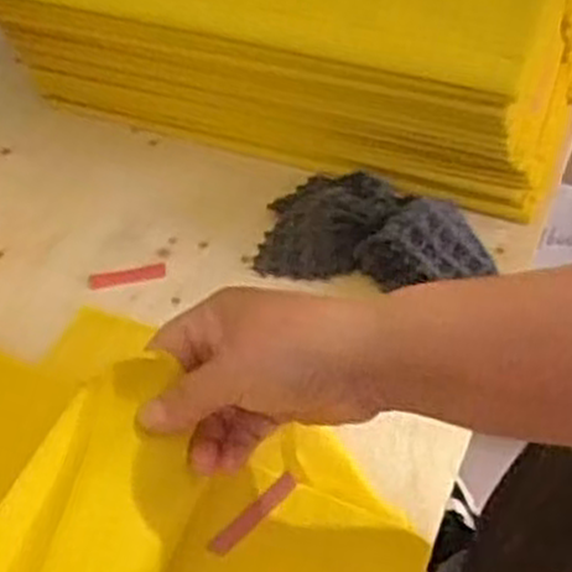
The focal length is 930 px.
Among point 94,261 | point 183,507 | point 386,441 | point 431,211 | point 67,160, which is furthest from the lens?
point 67,160

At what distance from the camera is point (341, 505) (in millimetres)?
464

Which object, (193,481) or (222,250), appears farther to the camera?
(222,250)

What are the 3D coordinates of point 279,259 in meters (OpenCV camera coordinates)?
(-0.004, -0.017, 0.573)

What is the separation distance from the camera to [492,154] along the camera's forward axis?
0.563m

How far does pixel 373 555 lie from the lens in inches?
17.66

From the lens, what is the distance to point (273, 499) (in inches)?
18.49

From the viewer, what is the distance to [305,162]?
64.2 centimetres

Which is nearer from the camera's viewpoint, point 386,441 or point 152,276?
point 386,441

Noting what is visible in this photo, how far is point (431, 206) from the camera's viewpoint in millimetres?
544

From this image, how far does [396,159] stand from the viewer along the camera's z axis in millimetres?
600

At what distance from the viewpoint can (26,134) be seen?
676 mm

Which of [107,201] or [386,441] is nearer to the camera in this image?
[386,441]

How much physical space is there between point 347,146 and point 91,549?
317 millimetres

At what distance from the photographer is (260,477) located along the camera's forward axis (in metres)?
0.478

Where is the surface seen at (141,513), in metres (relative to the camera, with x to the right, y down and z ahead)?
(-0.064, 0.101, 0.418)

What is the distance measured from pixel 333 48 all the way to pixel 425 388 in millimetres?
235

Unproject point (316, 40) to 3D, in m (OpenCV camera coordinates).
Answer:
(0.018, -0.145, 0.537)

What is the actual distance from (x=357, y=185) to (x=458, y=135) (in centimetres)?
7.0

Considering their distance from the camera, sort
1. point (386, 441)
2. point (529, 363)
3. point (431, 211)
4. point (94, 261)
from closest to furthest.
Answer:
point (529, 363) < point (386, 441) < point (431, 211) < point (94, 261)

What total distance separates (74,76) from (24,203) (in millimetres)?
99

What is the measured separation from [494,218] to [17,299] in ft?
1.002

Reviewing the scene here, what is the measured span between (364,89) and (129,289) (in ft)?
0.614
